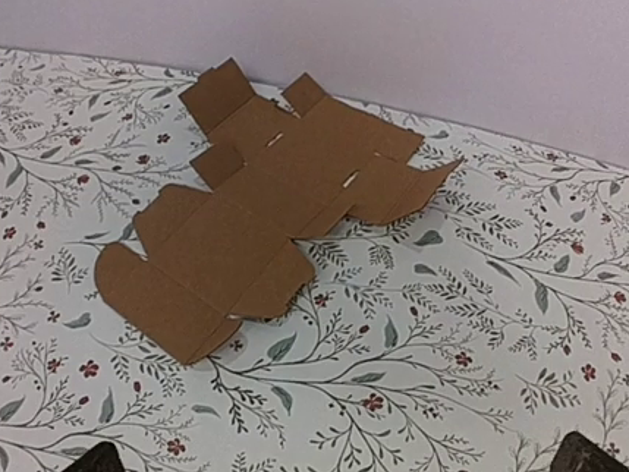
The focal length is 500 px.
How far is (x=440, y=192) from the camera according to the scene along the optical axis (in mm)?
541

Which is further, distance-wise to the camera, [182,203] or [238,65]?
[238,65]

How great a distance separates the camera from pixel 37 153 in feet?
1.818

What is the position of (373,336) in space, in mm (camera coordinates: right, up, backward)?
(51, -88, -433)

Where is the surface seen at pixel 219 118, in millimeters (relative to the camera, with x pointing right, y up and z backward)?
(-115, 141, -582)

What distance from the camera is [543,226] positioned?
0.519 metres

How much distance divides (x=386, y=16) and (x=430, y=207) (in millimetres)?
227

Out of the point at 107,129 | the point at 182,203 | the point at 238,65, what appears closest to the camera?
the point at 182,203

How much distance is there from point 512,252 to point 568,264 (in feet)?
0.219

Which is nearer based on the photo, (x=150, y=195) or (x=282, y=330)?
(x=282, y=330)

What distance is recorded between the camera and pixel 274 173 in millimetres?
544

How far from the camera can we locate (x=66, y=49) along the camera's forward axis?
0.688 metres

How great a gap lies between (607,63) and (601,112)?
7.1cm

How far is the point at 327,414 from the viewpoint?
38.7 cm

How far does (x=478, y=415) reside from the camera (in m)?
0.388

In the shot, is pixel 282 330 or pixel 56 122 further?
pixel 56 122

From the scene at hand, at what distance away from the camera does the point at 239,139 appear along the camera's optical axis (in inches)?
22.63

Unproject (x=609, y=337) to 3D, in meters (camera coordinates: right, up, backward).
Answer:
(0.293, -0.105, -0.434)

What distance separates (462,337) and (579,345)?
0.123m

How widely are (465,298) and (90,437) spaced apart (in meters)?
0.357

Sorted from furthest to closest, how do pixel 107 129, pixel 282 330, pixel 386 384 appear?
pixel 107 129 → pixel 282 330 → pixel 386 384

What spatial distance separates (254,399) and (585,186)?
0.465 meters

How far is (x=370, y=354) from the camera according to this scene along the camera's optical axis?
422mm
